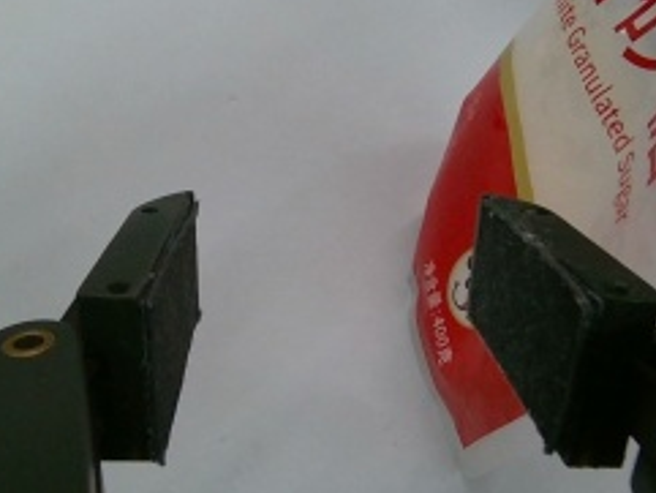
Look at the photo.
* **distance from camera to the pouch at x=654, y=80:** 13.1 cm
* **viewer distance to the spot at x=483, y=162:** 17.3 cm
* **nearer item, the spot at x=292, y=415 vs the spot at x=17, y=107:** the spot at x=292, y=415
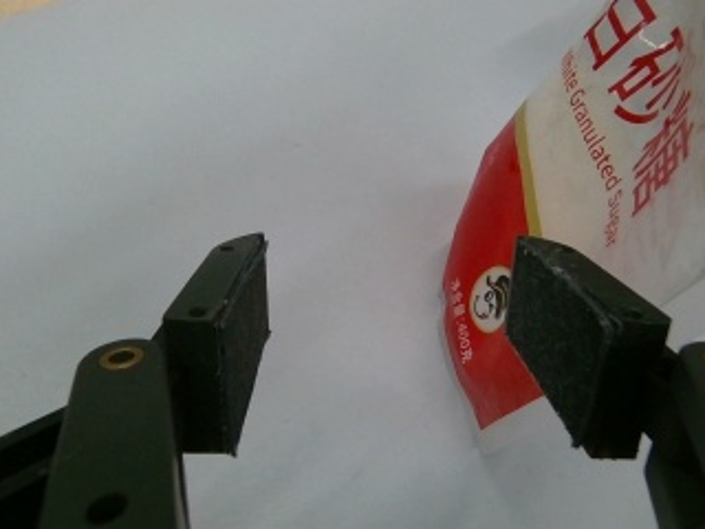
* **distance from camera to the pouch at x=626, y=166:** 13.1 cm
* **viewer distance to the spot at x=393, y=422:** 17.1 cm
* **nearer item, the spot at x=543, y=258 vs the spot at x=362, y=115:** the spot at x=543, y=258
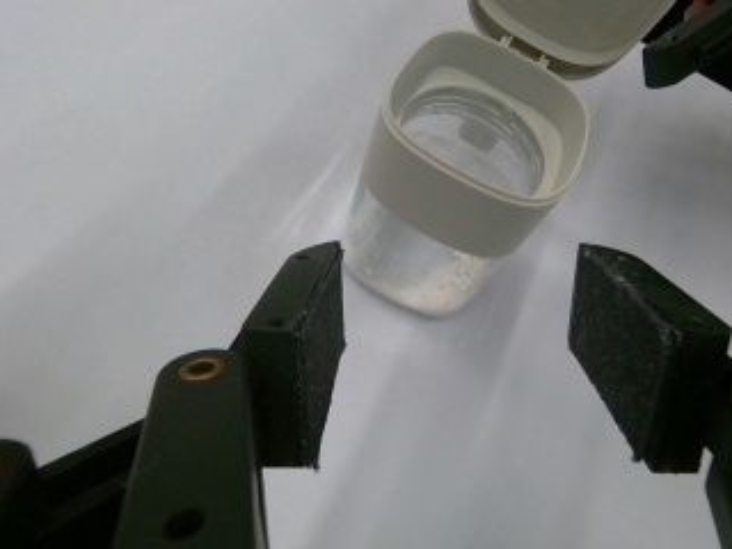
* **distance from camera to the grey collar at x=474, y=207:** 16.4 cm
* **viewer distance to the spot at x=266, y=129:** 28.4 cm
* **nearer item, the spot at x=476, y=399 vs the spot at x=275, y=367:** the spot at x=275, y=367
